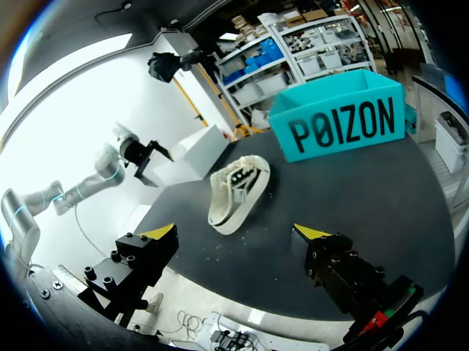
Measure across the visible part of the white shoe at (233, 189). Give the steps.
Actual span: about 13.5 cm
Opposite edges: (211, 175), (254, 203)
Span in the image = sqrt((254 - 211)^2 + (203 - 175)^2) = 51 px
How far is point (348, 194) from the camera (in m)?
0.257
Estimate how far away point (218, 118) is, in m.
2.438
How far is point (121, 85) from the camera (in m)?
1.319
